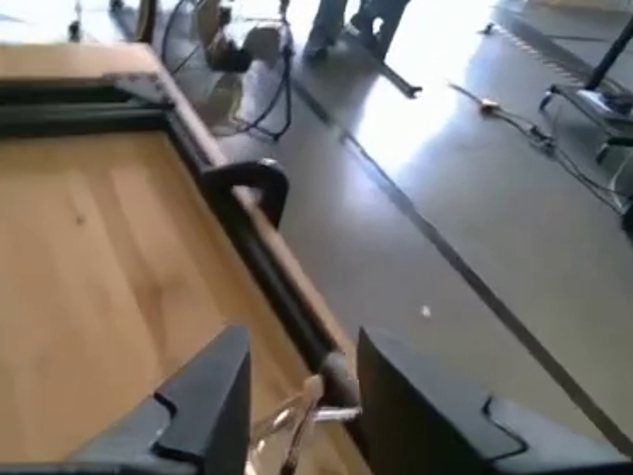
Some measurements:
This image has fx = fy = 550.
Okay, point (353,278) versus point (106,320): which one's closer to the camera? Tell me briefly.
Going with point (106,320).
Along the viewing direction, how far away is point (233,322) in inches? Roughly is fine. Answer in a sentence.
It's 16 inches away.
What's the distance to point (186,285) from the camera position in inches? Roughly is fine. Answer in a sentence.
I'd say 16 inches.
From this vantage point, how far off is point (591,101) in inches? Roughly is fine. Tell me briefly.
Around 126 inches.
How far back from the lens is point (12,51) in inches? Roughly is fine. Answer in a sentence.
Its depth is about 22 inches.
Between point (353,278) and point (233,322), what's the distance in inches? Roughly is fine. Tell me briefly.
roughly 57 inches
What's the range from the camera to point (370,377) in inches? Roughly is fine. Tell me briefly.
Depth: 4 inches.
